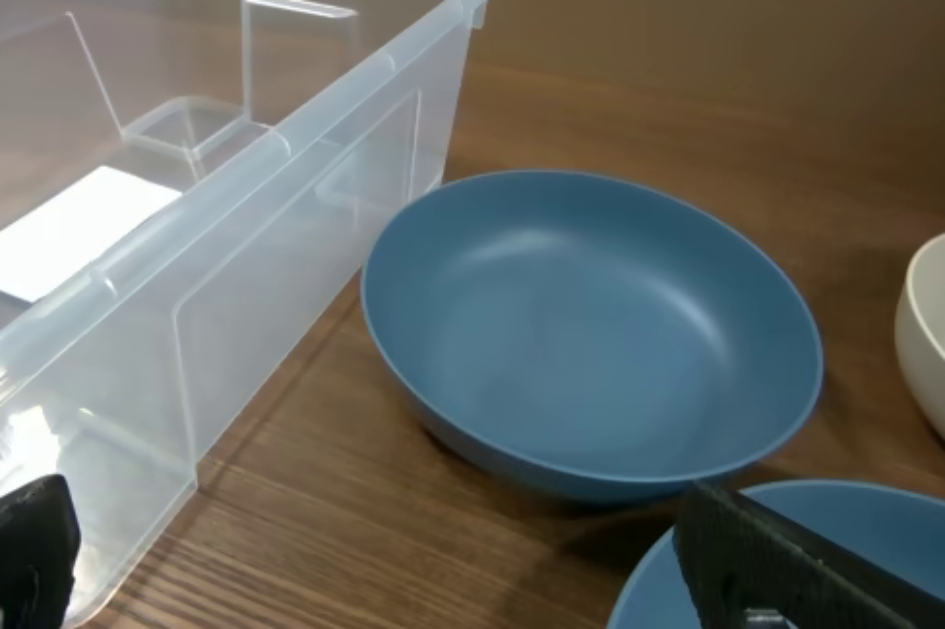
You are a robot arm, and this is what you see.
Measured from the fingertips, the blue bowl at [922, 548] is 215 millimetres away.
